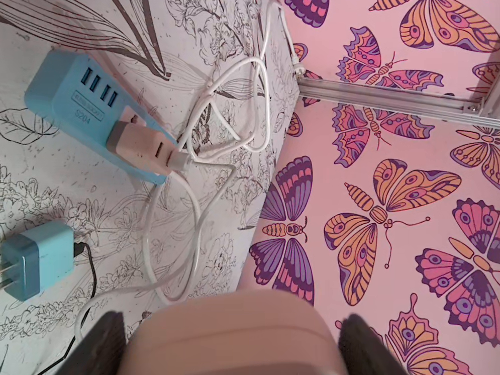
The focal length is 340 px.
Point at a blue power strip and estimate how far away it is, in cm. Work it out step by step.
Pixel: (73, 94)
Endpoints: (88, 146), (124, 90)
Apparent size = sqrt((124 - 88)**2 + (146 - 90)**2) = 67 px
Physical size ~ 5.2 cm
Distance from the camera = focal length * physical size / apparent size = 340 * 5.2 / 67 = 26.4 cm
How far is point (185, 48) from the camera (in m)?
0.404
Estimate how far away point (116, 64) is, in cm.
31.8
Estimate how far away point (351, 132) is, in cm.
80.3
